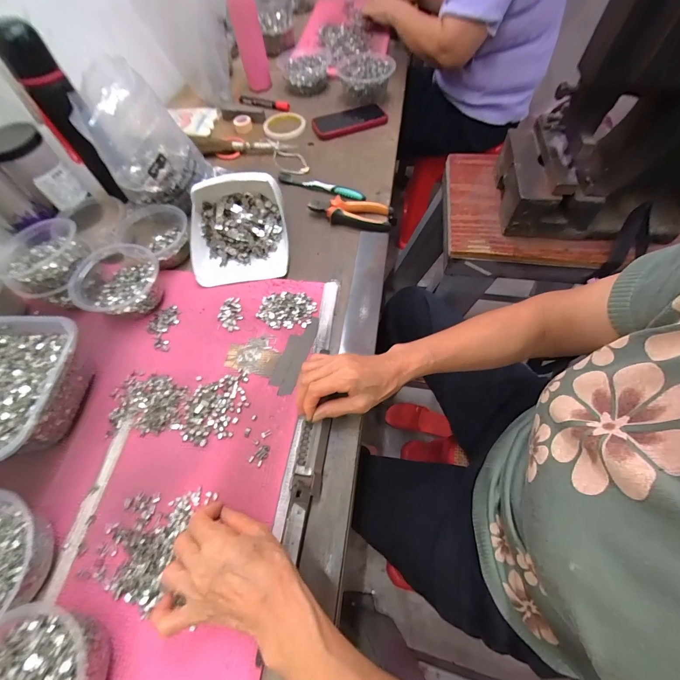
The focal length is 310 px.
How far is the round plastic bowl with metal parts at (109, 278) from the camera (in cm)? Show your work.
Edge pixels: (67, 287), (162, 287)
True size parallel to the image plane ≈ 14.2 cm
Apparent size = 162 - 67 = 95 px
Depth = focal length × true size / apparent size = 310 × 14.2 / 95 = 46.3 cm
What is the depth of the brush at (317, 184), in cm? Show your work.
Edge pixels: (278, 176), (366, 198)
True size parallel to the image plane ≈ 17.6 cm
Apparent size = √((366 - 278)² + (198 - 176)²) = 91 px
Depth = focal length × true size / apparent size = 310 × 17.6 / 91 = 60.0 cm
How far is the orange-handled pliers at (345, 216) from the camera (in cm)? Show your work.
Edge pixels: (307, 205), (393, 220)
True size parallel to the image plane ≈ 15.6 cm
Apparent size = √((393 - 307)² + (220 - 205)²) = 87 px
Depth = focal length × true size / apparent size = 310 × 15.6 / 87 = 55.6 cm
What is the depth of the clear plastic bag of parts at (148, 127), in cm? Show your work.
Edge pixels: (84, 73), (190, 210)
True size parallel to the image plane ≈ 28.7 cm
Apparent size = √((190 - 84)² + (210 - 73)²) = 173 px
Depth = focal length × true size / apparent size = 310 × 28.7 / 173 = 51.4 cm
